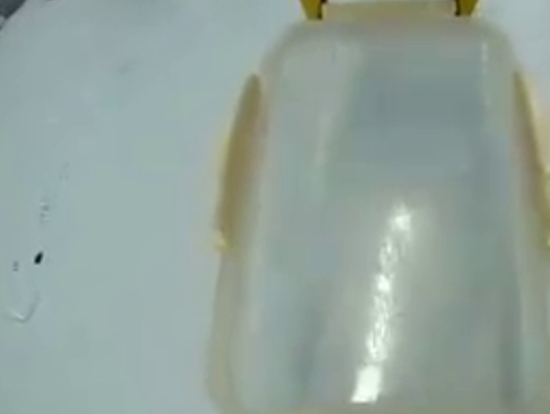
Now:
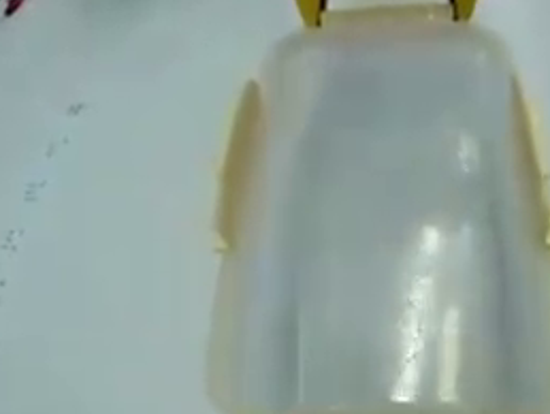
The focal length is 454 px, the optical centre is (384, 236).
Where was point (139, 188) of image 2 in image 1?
[179, 129]
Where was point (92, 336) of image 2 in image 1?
[133, 243]
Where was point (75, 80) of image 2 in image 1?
[120, 49]
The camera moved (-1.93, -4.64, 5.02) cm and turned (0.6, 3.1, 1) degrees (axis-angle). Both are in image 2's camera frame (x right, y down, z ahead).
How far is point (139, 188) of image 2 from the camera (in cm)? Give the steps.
Same point in image 1: (179, 129)
Lens distortion: too large to triangulate
Estimated depth ≈ 26.0 cm
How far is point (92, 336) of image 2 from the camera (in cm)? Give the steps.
Same point in image 1: (133, 243)
Lens distortion: too large to triangulate
Estimated depth ≈ 21.5 cm
